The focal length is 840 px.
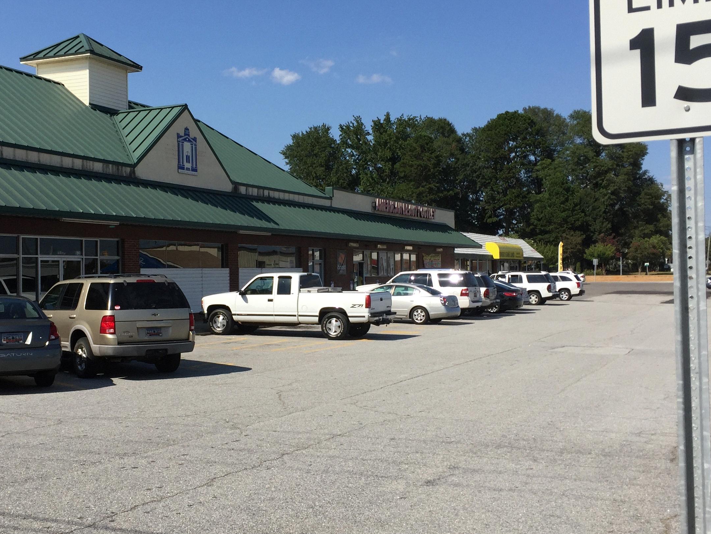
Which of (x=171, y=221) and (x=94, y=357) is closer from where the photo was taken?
(x=94, y=357)

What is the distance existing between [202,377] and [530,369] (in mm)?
6104

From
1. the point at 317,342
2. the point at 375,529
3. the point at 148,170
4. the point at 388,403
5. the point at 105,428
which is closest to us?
the point at 375,529

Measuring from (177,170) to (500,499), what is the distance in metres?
24.5

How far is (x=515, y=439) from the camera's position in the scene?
9223 mm

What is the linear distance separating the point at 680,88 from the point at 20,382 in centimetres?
1431

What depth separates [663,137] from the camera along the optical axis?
2.72 meters

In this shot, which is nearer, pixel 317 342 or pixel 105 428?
pixel 105 428

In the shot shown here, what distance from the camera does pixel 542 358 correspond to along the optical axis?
17952 mm

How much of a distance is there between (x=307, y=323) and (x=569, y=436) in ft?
51.2

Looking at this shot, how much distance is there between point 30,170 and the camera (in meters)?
23.3

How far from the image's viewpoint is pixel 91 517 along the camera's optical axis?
6110 mm

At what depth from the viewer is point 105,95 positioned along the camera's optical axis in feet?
103

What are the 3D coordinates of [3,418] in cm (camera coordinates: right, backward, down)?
(-458, -1065, 198)

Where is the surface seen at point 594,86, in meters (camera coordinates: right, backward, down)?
(0.78, -2.80, -0.59)

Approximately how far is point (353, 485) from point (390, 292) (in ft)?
75.8

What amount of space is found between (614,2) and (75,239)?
934 inches

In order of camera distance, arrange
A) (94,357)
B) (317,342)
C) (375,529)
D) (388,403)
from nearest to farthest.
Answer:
(375,529)
(388,403)
(94,357)
(317,342)

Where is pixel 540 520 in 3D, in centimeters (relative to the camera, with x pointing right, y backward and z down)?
(133, -621, 184)

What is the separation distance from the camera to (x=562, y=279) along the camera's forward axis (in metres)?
53.1

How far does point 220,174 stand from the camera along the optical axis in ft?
105

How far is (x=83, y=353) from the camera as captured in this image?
50.1 feet

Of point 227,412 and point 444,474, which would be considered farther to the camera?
point 227,412
